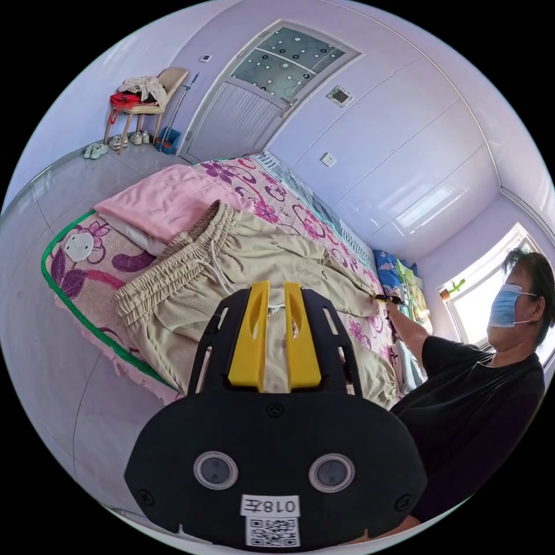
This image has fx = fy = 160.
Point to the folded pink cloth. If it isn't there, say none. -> column 167, row 200
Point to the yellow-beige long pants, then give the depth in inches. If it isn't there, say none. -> column 248, row 260, 14.6 in
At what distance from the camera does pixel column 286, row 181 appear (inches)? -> 41.3 in
